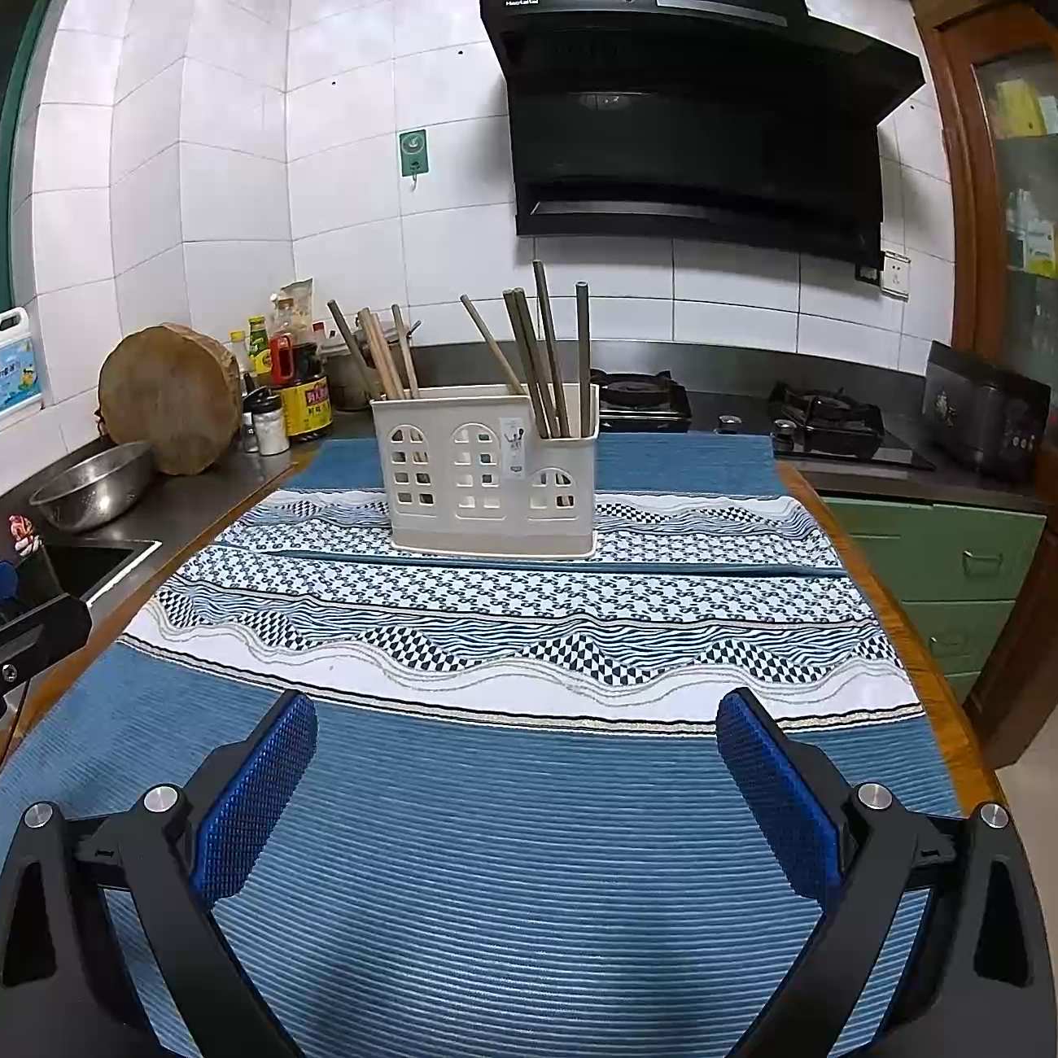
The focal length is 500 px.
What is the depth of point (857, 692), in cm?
27.4
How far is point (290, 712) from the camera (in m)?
0.10
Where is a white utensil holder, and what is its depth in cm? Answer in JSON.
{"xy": [471, 479], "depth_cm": 42.2}
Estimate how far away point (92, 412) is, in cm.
78.2
